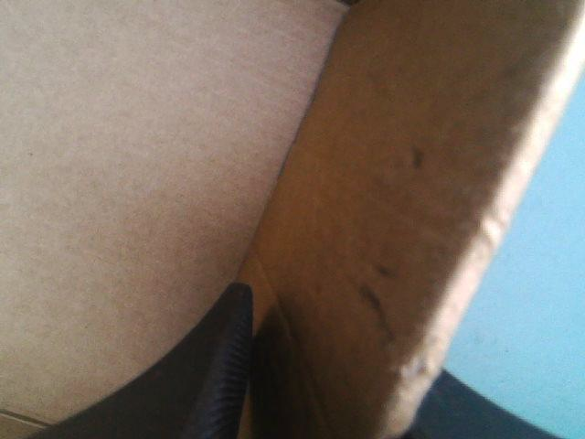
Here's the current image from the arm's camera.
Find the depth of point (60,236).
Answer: 15.5 cm.
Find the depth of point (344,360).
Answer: 7.6 cm.
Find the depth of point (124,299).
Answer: 16.0 cm.
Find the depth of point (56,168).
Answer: 15.1 cm.
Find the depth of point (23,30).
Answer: 14.2 cm.
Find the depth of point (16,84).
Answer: 14.5 cm.
